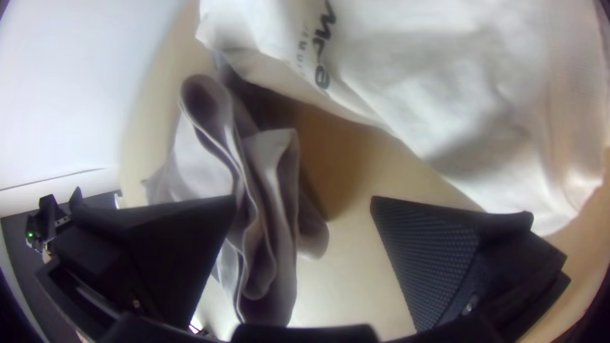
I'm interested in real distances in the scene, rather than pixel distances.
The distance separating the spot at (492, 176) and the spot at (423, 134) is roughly 39 millimetres.
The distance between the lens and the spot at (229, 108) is 121 millimetres.
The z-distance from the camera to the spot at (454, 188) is 127 millimetres.
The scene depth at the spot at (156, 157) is 352 millimetres.
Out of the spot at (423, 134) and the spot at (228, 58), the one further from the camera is the spot at (228, 58).
